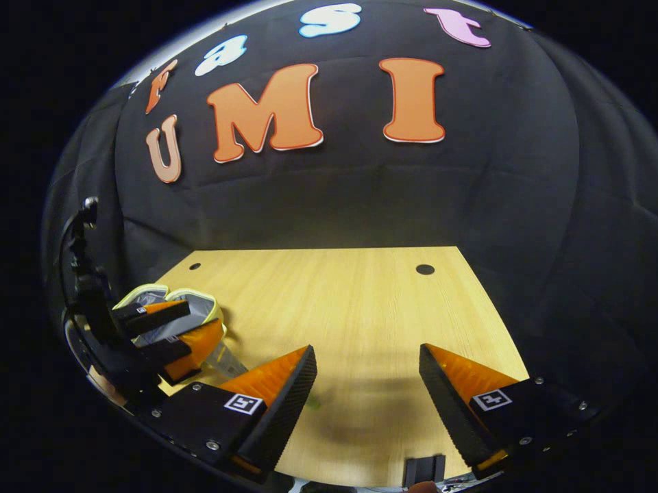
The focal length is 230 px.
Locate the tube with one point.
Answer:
[226, 359]

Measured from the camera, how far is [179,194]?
72.2 centimetres

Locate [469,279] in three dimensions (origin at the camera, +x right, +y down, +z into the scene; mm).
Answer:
(360, 97, 479)

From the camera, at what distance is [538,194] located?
1.390 ft

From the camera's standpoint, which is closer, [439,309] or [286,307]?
[439,309]

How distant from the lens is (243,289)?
1.925ft

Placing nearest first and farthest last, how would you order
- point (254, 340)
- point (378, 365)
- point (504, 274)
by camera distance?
1. point (378, 365)
2. point (254, 340)
3. point (504, 274)

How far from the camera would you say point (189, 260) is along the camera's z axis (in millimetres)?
846

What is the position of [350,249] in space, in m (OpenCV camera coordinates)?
(0.071, 0.012, 0.728)

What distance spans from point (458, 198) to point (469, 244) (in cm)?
18.7

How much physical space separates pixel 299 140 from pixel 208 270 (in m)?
0.591

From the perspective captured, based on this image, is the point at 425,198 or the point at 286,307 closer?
the point at 286,307

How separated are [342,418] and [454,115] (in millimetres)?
771

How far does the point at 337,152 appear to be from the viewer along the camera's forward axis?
548mm

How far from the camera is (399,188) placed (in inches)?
22.88

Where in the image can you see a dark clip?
[423,471]

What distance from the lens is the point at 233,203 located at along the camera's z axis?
0.707 m

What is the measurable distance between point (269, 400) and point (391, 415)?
0.263 metres

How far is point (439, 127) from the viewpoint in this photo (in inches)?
17.49

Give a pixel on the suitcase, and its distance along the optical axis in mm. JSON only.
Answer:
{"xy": [195, 305], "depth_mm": 486}
